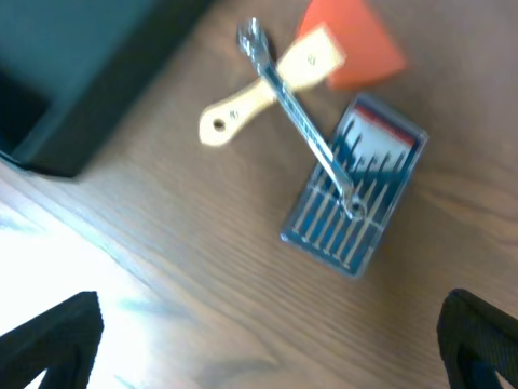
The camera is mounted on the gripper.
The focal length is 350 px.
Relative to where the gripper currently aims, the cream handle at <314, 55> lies 4.8 centimetres to the right and 5.5 centimetres up.
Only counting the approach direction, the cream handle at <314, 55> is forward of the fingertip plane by 21.7 centimetres.
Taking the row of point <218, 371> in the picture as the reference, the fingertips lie above it.
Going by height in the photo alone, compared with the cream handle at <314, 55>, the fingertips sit lower.
